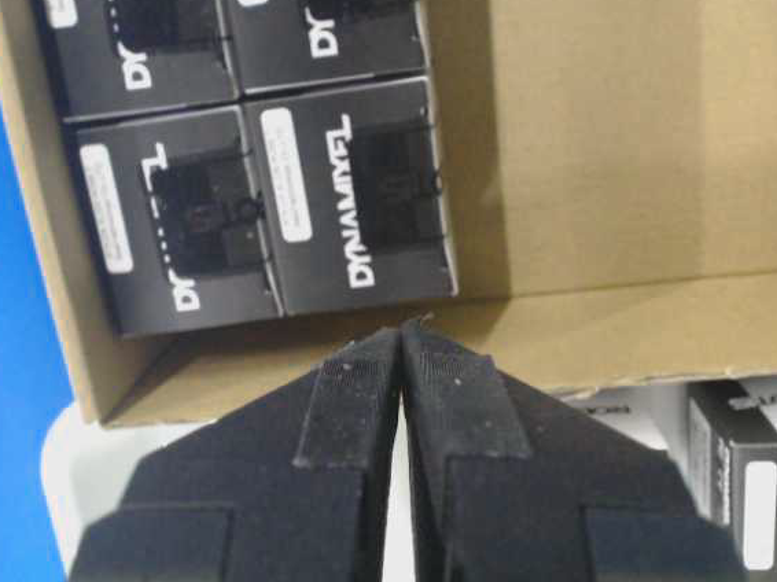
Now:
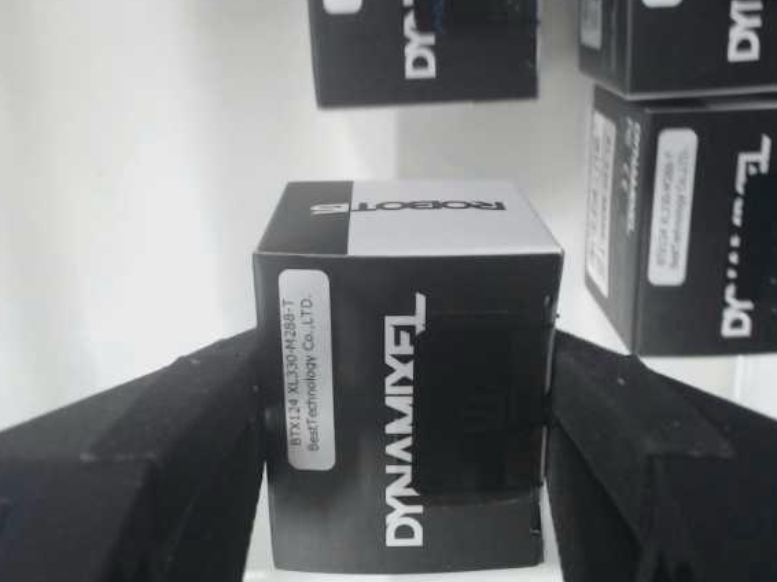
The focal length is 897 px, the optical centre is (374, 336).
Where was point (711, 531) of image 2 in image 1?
on the gripper
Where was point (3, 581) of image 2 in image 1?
on the gripper
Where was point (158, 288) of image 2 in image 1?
out of view
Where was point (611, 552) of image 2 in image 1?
on the gripper
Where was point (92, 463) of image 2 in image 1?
on the gripper
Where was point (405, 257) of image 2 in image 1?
out of view
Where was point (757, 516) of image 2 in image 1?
on the gripper
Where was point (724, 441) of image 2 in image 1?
on the gripper
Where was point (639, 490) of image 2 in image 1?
on the gripper
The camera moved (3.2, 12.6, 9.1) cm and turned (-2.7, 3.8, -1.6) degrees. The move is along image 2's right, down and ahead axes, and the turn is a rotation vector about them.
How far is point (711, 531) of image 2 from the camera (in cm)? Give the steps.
In image 1: it moves with the camera, so can't triangulate
Depth by eye ≈ 8.7 cm
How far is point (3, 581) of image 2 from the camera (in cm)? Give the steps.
In image 1: it moves with the camera, so can't triangulate
Depth by eye ≈ 8.0 cm
